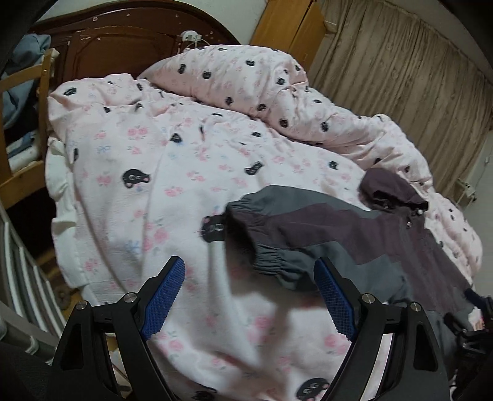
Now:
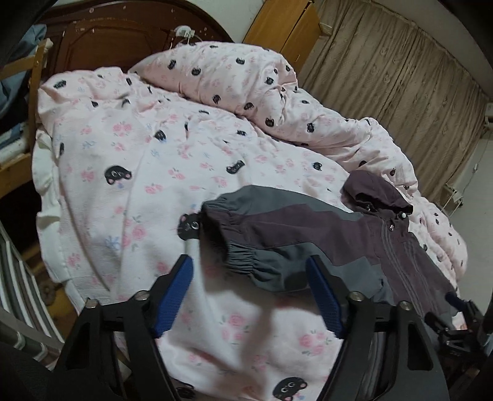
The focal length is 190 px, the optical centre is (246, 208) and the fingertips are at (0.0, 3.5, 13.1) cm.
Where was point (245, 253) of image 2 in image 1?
[272, 253]
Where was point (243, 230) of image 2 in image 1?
[268, 230]
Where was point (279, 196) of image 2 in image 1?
[300, 196]
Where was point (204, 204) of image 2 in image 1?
[228, 205]
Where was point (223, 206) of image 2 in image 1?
[247, 207]
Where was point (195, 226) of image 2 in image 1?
[219, 227]
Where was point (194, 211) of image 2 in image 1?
[218, 213]
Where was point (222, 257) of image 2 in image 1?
[249, 258]
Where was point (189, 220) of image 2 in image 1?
[213, 222]
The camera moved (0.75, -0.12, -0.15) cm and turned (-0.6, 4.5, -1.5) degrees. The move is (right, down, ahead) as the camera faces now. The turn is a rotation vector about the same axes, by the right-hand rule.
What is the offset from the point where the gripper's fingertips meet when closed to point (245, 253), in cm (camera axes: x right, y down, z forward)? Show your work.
In image 1: (272, 253)
Lens distortion: small
Without the rotation = (272, 253) rotated by (0.6, -4.5, 1.5) degrees = (256, 251)
Shift in x = 256 - 245 = 11 px
Pixels from centre = 256 - 246 = 10 px
Depth = (focal length * move right - pixels from centre * move ahead) / shift = (190 * 0.75 - 10 * (-0.15)) / 11 = (142.5 - (-1.5)) / 11 = 144 / 11 = 13.1 cm
Right of the camera = (x - centre x) * depth / focal length = (245 - 246) * 13.1 / 190 = -0.1 cm
Down from the camera = (y - centre y) * depth / focal length = (253 - 208) * 13.1 / 190 = 3.1 cm
From the fingertips = (right, down, depth) - fingertips = (-0.1, 3.1, 13.1) - (0.0, 3.5, 13.1) = (-0.1, -0.4, 0.0) cm
Would the fingertips close on that exact spot? yes
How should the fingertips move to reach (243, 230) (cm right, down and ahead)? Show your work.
In image 1: (268, 230)
Lens distortion: small
Without the rotation = (268, 230) rotated by (0.6, -4.5, 1.5) degrees = (252, 228)
Shift in x = 252 - 243 = 9 px, too small to triangulate
Estimated depth ≈ 13.8 cm
Right of the camera = (x - centre x) * depth / focal length = (243 - 246) * 13.8 / 190 = -0.2 cm
Down from the camera = (y - centre y) * depth / focal length = (230 - 208) * 13.8 / 190 = 1.6 cm
From the fingertips = (right, down, depth) - fingertips = (-0.2, 1.6, 13.8) - (0.0, 3.5, 13.1) = (-0.2, -1.9, 0.7) cm
Would the fingertips close on that exact spot? maybe
